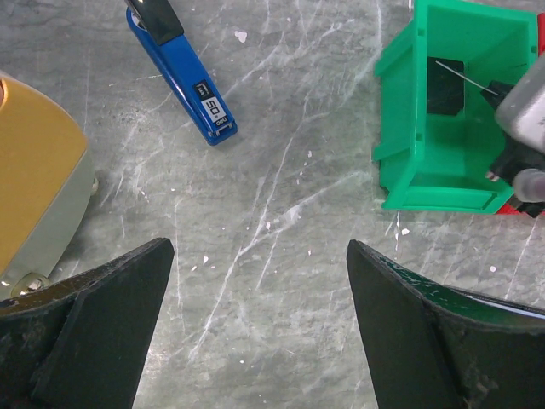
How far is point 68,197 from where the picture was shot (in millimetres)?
224

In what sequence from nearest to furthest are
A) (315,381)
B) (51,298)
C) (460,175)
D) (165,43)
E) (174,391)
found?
(51,298)
(165,43)
(174,391)
(315,381)
(460,175)

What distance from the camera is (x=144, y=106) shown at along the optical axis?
1.023 feet

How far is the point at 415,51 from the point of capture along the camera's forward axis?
275 millimetres

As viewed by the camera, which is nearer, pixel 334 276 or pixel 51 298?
pixel 51 298

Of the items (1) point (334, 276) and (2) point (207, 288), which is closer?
(2) point (207, 288)

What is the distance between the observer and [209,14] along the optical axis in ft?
1.073

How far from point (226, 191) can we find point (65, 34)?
0.207 meters

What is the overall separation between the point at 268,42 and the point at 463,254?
11.96 inches

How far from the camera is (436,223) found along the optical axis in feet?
1.163

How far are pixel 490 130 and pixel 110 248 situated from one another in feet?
1.255

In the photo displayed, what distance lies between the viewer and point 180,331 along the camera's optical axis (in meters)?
0.306

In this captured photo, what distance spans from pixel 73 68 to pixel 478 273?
0.456 m

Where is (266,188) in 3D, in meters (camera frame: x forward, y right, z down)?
(0.327, -0.005, -0.018)

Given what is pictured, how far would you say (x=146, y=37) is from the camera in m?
0.305

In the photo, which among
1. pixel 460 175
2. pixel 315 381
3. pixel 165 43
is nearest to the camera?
pixel 165 43

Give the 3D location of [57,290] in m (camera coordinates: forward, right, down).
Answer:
(0.085, -0.055, 0.022)

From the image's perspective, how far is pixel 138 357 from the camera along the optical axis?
0.378 feet

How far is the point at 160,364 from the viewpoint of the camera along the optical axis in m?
0.301

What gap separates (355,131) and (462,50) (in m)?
0.139

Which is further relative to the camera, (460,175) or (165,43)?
(460,175)

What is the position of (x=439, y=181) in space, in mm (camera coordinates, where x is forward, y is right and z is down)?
(356, 180, -27)

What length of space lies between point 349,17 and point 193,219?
0.876ft
